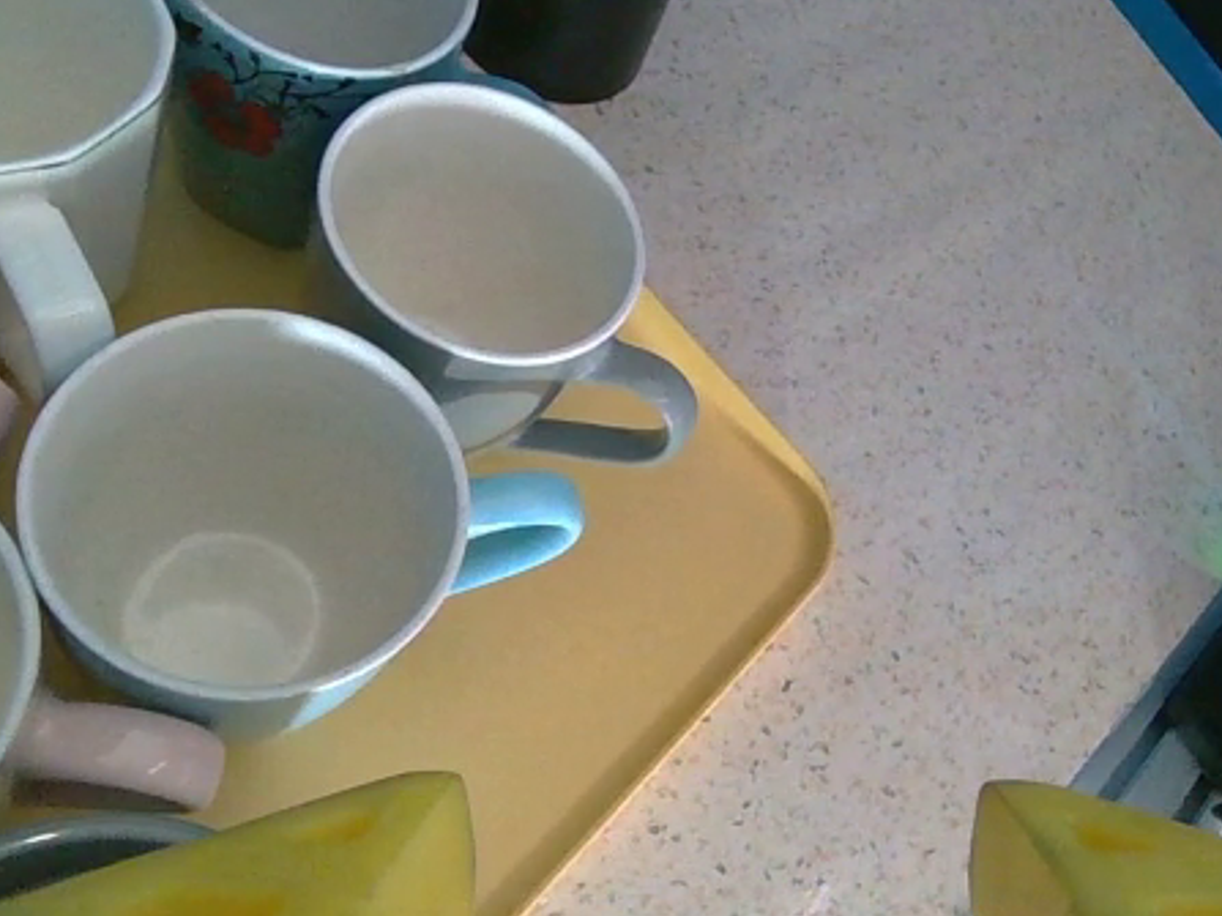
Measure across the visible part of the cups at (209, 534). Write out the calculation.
Physical span ≈ 8.1 cm
Endpoints: (64, 633), (419, 392)
Apparent span = √((419 − 64)² + (633 − 392)²) = 429 px
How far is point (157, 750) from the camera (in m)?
0.196
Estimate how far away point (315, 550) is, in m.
0.287
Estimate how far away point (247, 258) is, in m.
0.335
